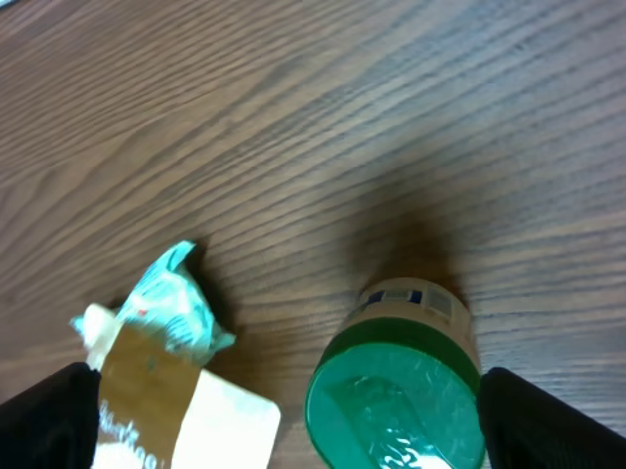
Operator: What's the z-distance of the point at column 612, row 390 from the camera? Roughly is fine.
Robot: The camera is 0.21 meters from the point at column 612, row 390.
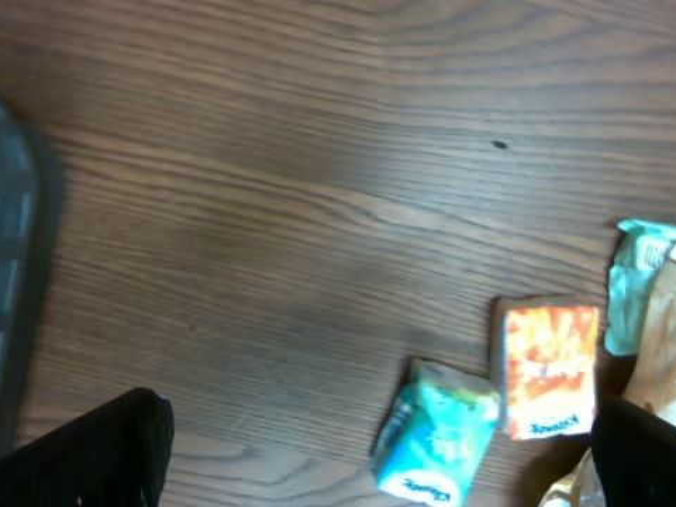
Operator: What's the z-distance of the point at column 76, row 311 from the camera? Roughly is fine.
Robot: The camera is 0.28 meters from the point at column 76, row 311.
